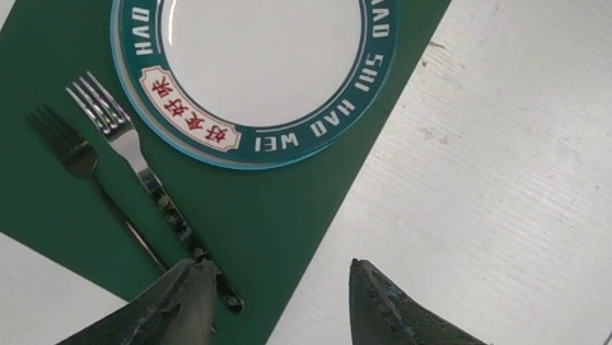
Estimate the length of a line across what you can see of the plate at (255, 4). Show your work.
Actual size ~ 20.7 cm
Opposite edges: (111, 29), (396, 29)
Size in pixels = 396 - 111 = 285 px
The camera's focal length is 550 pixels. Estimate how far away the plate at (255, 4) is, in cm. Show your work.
Depth = focal length * actual size / size in pixels = 550 * 20.7 / 285 = 39.9 cm
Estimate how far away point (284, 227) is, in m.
0.422
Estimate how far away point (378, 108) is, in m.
0.415
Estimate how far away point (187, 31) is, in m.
0.409
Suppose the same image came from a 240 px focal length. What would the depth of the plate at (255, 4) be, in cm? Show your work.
Depth = focal length * actual size / size in pixels = 240 * 20.7 / 285 = 17.4 cm
